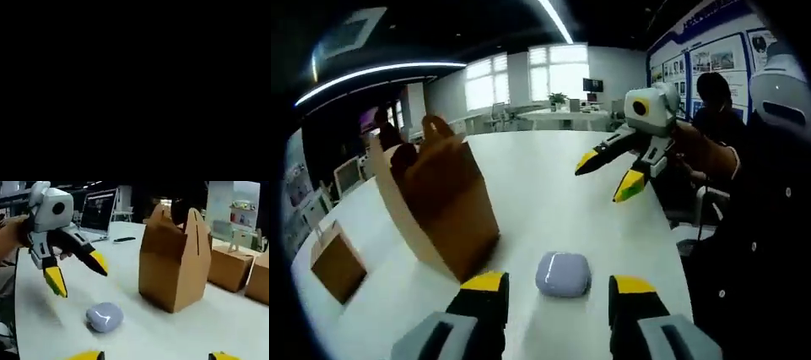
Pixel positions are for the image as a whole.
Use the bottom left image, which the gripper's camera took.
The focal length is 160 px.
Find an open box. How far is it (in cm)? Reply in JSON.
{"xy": [173, 267], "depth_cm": 24.0}
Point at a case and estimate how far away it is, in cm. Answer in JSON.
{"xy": [104, 317], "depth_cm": 20.8}
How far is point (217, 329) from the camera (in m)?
0.231
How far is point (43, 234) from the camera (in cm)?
21.0
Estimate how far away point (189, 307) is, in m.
0.286
